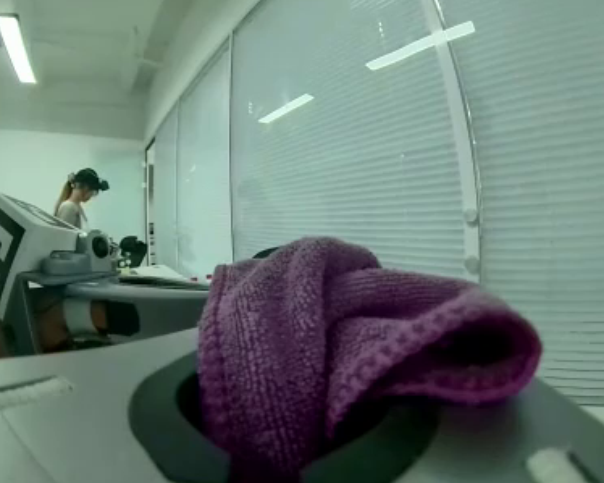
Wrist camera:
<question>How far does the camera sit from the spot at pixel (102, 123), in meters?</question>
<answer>About 2.98 m.</answer>
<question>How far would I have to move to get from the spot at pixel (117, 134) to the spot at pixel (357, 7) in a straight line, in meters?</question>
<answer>About 4.28 m apart.</answer>
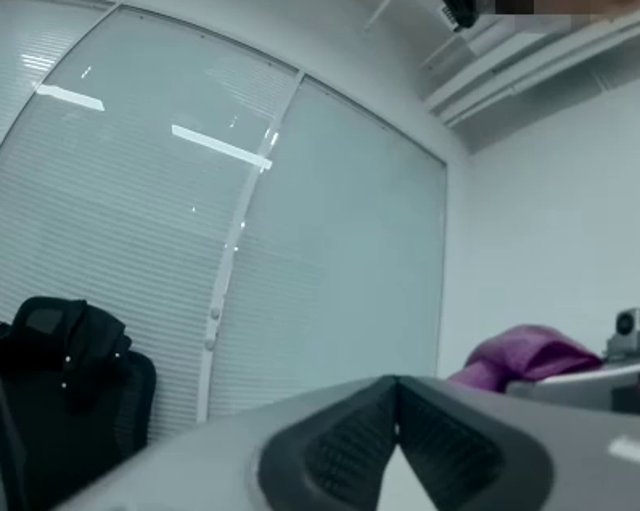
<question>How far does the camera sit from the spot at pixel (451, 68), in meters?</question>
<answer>About 1.54 m.</answer>
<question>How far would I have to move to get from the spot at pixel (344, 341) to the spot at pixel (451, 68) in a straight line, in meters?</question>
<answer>About 2.25 m apart.</answer>
